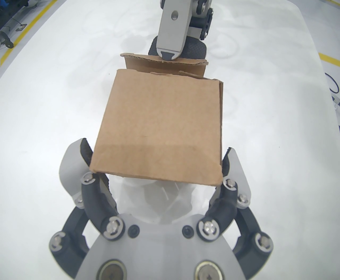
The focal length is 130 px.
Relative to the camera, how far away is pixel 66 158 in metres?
0.086

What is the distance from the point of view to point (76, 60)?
0.208m

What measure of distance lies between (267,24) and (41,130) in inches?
18.80

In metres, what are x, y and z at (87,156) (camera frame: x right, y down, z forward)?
(-0.055, 0.010, 0.091)

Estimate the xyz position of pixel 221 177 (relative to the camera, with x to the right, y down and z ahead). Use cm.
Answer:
(3.7, 2.2, 7.8)

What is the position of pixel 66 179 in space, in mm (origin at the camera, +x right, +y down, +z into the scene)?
(-63, 25, 81)

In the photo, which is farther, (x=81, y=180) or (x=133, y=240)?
(x=81, y=180)

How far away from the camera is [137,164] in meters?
0.076

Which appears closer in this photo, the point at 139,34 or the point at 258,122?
the point at 258,122

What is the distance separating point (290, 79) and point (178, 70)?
0.241 meters

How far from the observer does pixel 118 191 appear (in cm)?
14.9

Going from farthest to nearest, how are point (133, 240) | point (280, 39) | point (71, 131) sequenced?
1. point (280, 39)
2. point (71, 131)
3. point (133, 240)

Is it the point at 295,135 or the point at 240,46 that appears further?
the point at 240,46

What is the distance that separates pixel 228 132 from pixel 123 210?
0.167m

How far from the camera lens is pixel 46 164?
0.156 meters

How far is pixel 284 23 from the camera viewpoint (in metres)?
0.256

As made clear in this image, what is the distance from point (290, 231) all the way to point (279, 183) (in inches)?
2.26

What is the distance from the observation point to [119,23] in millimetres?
237

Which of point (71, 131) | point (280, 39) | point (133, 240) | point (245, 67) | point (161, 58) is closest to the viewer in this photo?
point (133, 240)

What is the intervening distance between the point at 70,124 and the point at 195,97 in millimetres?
172

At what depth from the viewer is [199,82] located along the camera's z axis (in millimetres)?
97

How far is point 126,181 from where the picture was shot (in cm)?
15.2

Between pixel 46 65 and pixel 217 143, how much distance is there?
0.300m
